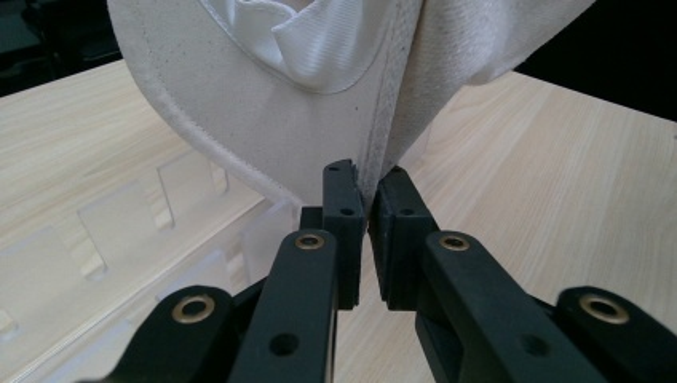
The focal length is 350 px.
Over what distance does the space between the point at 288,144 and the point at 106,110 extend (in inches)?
9.74

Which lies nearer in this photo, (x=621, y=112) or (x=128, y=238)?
(x=128, y=238)

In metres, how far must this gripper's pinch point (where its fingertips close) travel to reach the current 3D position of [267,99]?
0.092

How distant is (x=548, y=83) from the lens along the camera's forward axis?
0.409 metres

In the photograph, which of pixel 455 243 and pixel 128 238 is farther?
pixel 128 238

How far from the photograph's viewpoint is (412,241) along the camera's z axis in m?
0.084

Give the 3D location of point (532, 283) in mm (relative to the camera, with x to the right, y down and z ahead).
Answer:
(120, 57, 214)

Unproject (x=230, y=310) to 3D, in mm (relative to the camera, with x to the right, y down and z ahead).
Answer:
(-19, 21, 61)

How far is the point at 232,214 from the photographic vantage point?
235 mm

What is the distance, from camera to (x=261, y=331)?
0.053 meters

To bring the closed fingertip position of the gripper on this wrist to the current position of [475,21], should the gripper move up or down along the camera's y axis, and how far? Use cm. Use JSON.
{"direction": "up", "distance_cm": 4.2}

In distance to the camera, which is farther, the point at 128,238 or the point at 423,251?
the point at 128,238

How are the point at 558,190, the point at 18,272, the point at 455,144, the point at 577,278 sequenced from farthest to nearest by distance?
the point at 455,144 > the point at 558,190 > the point at 577,278 > the point at 18,272

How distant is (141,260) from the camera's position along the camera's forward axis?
197 millimetres

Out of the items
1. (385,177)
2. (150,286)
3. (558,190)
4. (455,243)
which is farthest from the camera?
(558,190)

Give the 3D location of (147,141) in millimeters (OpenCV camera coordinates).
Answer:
(-162, -43, 292)

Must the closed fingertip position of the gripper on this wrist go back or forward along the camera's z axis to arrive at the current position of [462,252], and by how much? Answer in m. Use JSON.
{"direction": "back", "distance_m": 0.039}

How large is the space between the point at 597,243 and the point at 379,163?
0.225 metres

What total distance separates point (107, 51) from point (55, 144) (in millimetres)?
836

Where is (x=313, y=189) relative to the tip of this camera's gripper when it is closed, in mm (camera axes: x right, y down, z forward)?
(-22, -3, 57)

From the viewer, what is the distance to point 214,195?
0.731ft

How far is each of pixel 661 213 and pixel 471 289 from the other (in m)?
0.301

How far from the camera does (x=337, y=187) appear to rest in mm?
99

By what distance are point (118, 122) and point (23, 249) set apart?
0.625 feet

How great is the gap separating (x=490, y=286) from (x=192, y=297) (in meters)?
0.054

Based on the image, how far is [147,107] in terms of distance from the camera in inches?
12.89

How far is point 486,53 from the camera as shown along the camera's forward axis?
0.292 feet
